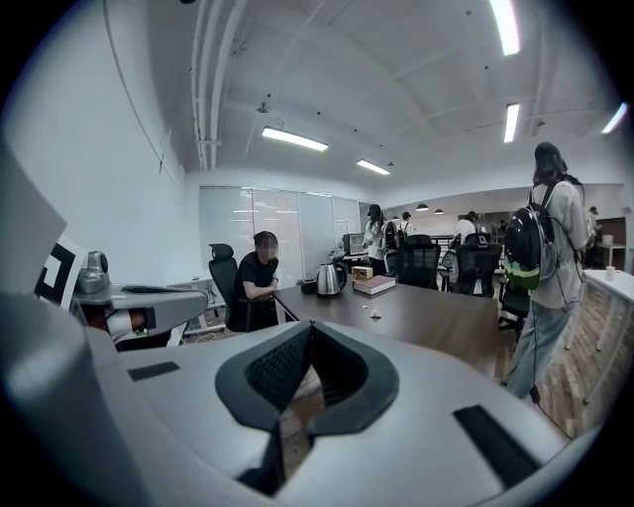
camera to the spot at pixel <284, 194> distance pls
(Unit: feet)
roughly 11.2 feet
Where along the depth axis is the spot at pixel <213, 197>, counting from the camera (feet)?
roughly 8.4 feet
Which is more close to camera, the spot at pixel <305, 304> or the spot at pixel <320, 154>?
the spot at pixel <305, 304>
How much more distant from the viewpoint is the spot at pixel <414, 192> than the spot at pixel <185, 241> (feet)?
roughly 5.5 feet
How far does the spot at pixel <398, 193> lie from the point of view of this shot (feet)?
roughly 14.5 feet
